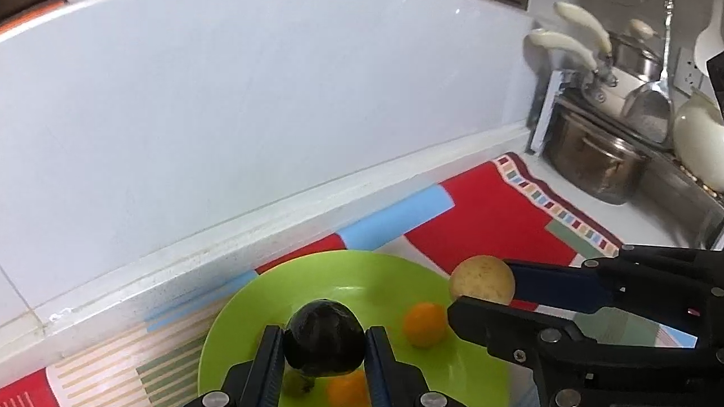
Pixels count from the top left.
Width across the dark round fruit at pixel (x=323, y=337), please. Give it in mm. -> Around 27 millimeters, I'd say.
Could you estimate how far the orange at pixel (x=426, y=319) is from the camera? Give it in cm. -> Somewhere near 24.0 centimeters.
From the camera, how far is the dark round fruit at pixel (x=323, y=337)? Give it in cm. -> The dark round fruit at pixel (x=323, y=337) sits about 10.6 centimeters away.
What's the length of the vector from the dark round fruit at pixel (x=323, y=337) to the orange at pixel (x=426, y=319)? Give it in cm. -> It's about 15.6 centimeters.
